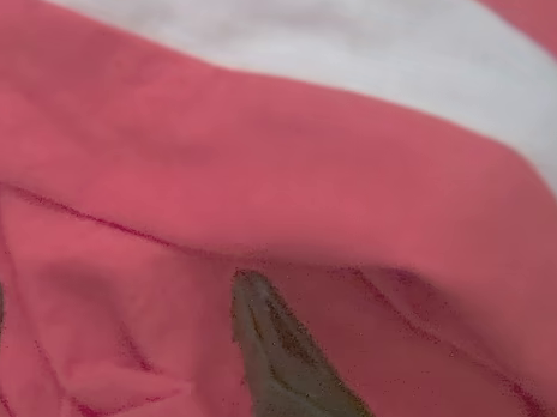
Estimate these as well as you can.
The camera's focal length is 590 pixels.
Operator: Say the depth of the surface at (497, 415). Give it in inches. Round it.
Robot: roughly 5 in
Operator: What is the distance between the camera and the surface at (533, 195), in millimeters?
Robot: roughly 106 mm
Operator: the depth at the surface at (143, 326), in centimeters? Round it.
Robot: roughly 12 cm
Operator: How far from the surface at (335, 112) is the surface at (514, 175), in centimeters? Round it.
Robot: roughly 3 cm
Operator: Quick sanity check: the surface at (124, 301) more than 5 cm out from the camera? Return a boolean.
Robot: true
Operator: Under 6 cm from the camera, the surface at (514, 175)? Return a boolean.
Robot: false
